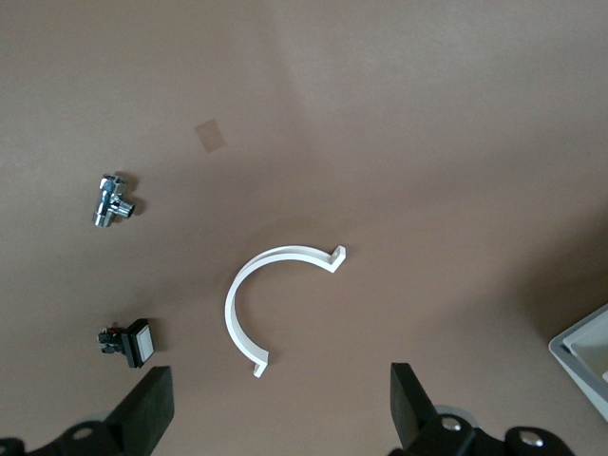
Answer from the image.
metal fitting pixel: (114, 199)
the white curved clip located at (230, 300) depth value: 426 millimeters
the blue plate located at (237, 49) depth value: no blue plate visible
